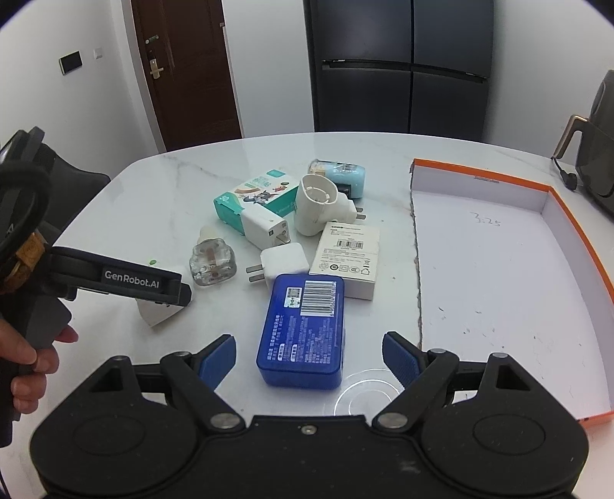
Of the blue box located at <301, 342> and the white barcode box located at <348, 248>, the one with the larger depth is the white barcode box.
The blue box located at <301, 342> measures 6 cm across.
